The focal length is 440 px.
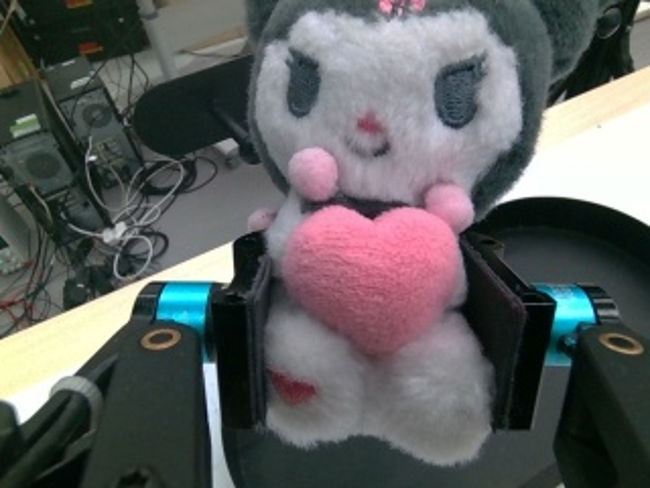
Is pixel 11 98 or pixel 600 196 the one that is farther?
pixel 11 98

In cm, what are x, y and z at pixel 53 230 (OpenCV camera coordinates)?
(-80.1, -3.9, 128.8)

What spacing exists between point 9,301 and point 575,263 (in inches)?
57.53

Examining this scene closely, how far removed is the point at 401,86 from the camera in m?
0.067

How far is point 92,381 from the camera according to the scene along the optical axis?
68 mm

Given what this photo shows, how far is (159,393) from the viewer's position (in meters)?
0.056

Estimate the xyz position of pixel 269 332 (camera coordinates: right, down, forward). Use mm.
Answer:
(-10, 16, 79)

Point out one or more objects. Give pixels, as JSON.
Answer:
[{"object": "plush toy", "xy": [374, 216]}]

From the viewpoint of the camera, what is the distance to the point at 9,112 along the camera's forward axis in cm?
121.6

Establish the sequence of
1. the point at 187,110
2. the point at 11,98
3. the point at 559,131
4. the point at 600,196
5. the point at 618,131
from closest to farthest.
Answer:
the point at 187,110 → the point at 600,196 → the point at 618,131 → the point at 559,131 → the point at 11,98

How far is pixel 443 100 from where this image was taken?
0.067 metres

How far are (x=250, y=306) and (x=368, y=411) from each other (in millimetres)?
28

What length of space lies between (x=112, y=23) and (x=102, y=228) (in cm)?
144.9

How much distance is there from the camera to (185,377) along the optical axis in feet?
0.197

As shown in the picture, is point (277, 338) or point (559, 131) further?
point (559, 131)

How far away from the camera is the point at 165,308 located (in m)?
0.081

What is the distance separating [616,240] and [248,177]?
1.294 meters

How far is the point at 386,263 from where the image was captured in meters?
0.064
